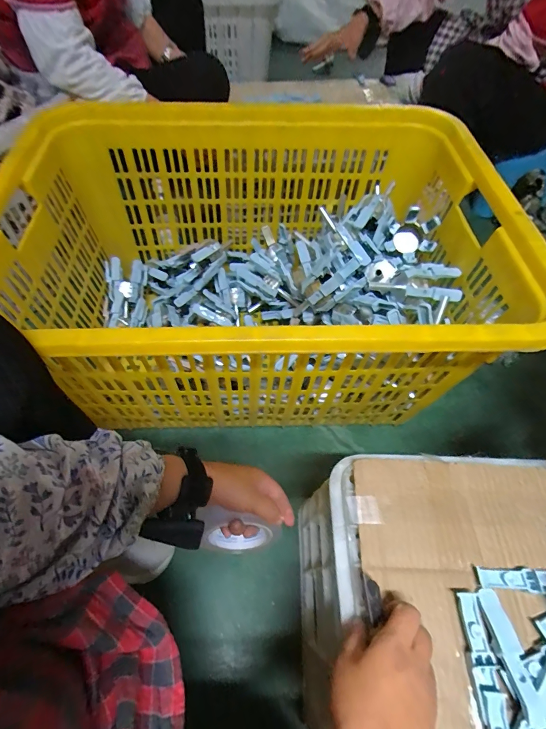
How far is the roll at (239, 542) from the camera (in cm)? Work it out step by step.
Edge pixels: (197, 518), (279, 531)
True span ≈ 10.6 cm
Span in the image = √((279 − 197)² + (531 − 518)²) = 83 px
Focal length ≈ 350 px
Depth = focal length × true span ÷ span in the image = 350 × 10.6 ÷ 83 = 44.7 cm
